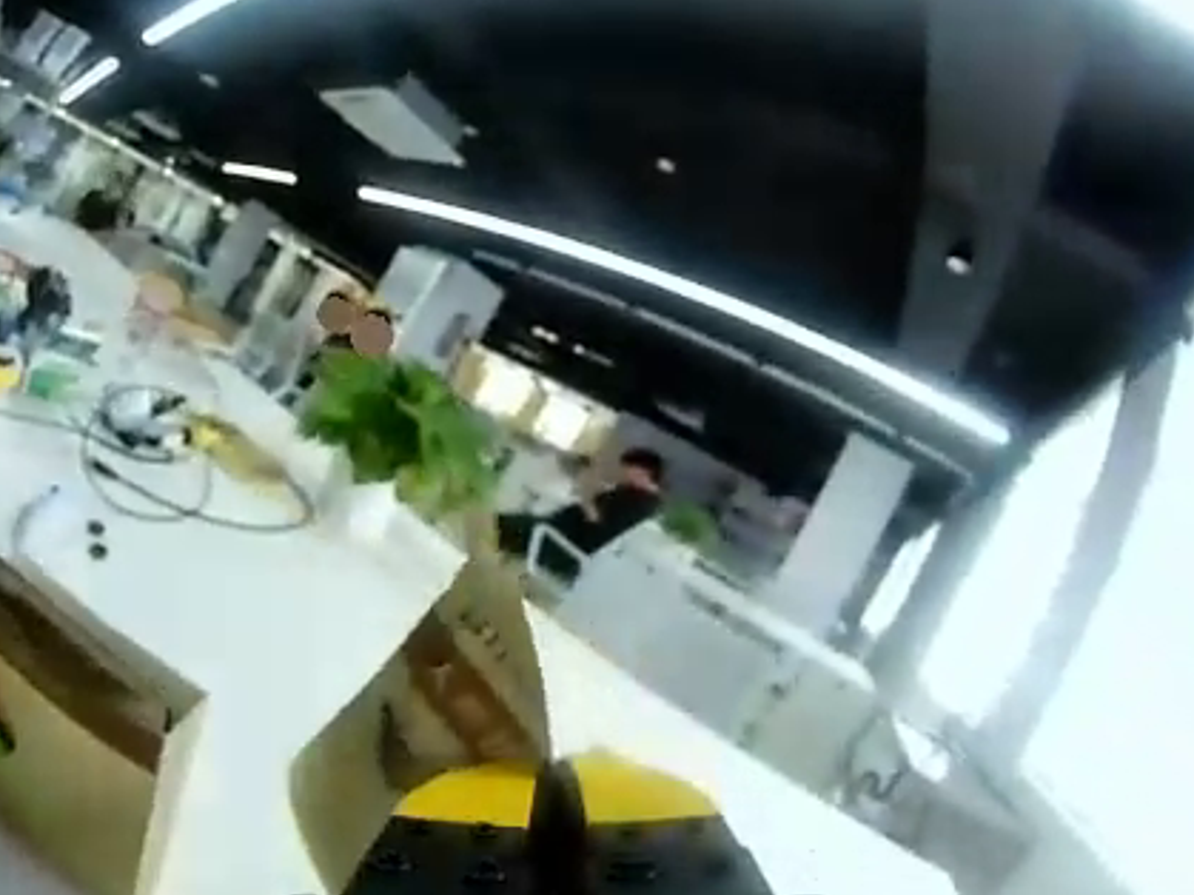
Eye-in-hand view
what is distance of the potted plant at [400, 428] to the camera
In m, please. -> Approximately 0.912 m
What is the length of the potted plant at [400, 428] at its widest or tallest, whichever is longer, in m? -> Approximately 0.342 m
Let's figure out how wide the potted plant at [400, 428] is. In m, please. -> Approximately 0.192 m
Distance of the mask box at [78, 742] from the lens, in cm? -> Approximately 17.4 cm
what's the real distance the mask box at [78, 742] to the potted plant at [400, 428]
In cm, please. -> Approximately 76.3 cm
